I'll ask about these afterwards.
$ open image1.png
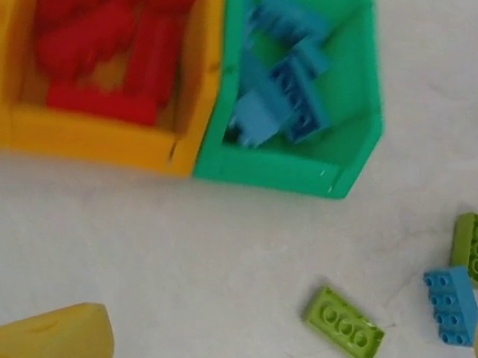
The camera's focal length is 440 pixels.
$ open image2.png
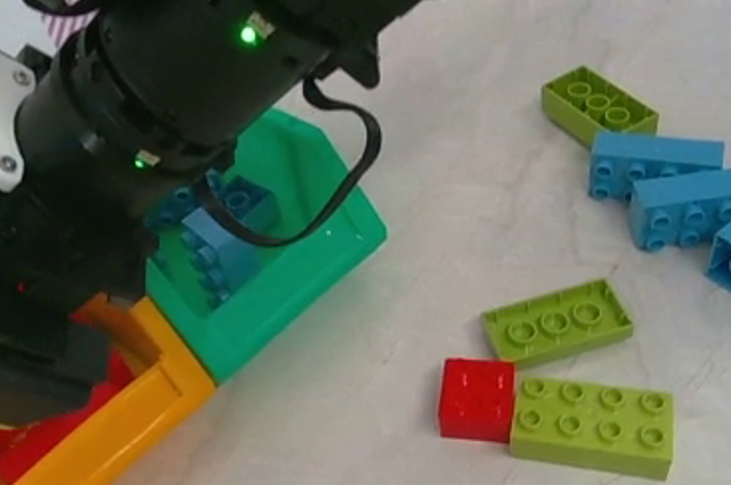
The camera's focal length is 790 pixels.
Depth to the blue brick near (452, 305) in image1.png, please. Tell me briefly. 14.3 inches from the camera.
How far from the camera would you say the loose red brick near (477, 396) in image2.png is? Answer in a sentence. The depth is 13.6 inches.
